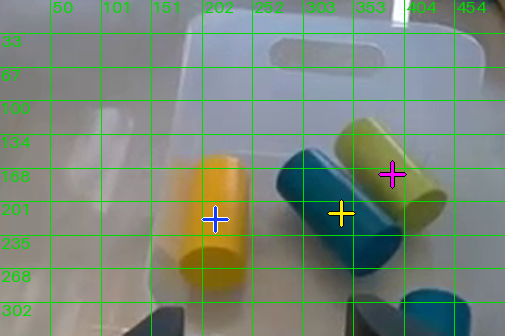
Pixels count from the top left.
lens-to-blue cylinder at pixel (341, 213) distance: 12 inches
